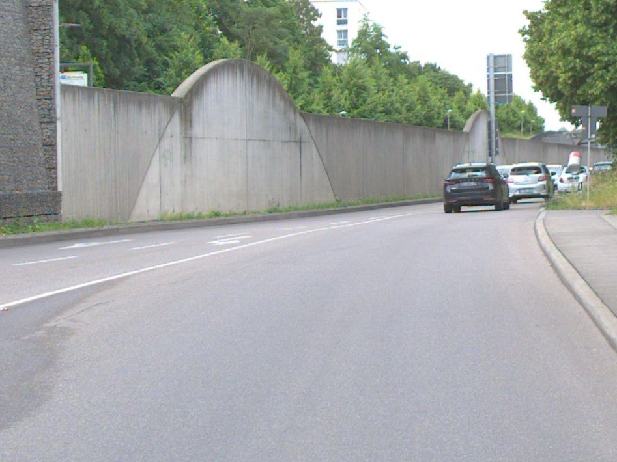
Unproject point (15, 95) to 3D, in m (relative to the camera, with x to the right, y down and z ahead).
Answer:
(-6.15, -2.82, 46.72)

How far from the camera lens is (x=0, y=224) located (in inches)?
1745

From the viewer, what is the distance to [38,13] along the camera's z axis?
4892 centimetres

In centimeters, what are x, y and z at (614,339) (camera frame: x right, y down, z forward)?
(244, 86, 1787)

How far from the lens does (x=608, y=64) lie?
223 ft

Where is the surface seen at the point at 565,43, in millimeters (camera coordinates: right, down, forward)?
(8065, -5859, 70038)

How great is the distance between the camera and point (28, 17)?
1894 inches

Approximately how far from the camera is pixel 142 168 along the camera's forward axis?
54438mm

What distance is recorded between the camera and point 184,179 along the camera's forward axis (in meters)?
58.3

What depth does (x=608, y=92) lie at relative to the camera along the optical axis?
68.0 m

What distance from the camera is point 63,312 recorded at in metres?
21.6

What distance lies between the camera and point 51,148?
159 ft
